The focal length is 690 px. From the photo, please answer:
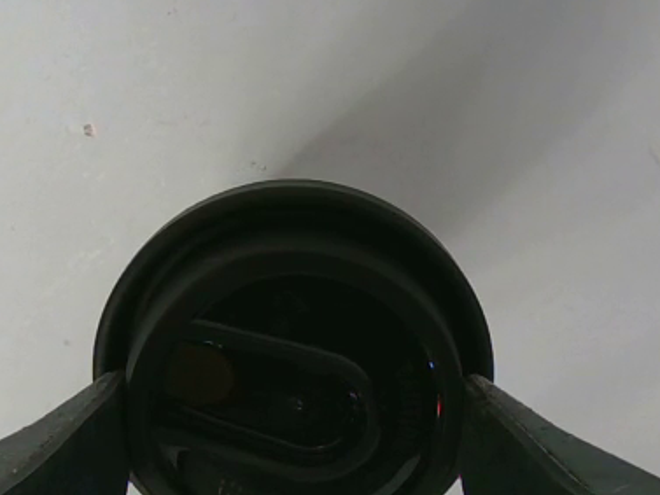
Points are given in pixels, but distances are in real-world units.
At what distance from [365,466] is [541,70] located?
0.487 ft

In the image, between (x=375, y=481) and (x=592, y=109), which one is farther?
(x=592, y=109)

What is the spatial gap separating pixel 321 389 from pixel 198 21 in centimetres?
14.0

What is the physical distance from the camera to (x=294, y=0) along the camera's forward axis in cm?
22.7

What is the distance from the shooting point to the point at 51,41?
0.230 metres

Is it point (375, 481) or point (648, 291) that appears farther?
point (648, 291)

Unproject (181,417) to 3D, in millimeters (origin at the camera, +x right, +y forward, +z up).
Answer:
(-31, 141, -36)

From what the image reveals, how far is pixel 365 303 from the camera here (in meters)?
0.141

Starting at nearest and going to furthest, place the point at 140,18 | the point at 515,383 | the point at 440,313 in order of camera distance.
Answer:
the point at 440,313, the point at 140,18, the point at 515,383

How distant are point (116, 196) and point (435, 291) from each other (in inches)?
5.48

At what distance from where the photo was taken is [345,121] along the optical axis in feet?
0.773

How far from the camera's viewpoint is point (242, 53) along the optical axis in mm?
231

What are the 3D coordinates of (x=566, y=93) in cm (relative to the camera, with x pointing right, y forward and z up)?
(7.8, 23.3, 5.0)

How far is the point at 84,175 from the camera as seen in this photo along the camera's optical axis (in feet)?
0.787

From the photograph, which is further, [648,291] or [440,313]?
[648,291]

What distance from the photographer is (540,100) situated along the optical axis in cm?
23.4

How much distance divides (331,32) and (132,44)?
0.066 m

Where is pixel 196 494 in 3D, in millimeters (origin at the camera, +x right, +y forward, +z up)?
(-30, 147, -55)

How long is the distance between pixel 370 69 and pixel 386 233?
0.338ft

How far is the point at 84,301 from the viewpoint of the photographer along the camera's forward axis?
25.0cm

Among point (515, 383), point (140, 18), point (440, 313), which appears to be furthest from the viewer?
point (515, 383)

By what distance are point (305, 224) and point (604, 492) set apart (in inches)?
3.13

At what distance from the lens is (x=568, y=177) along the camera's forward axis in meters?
0.239
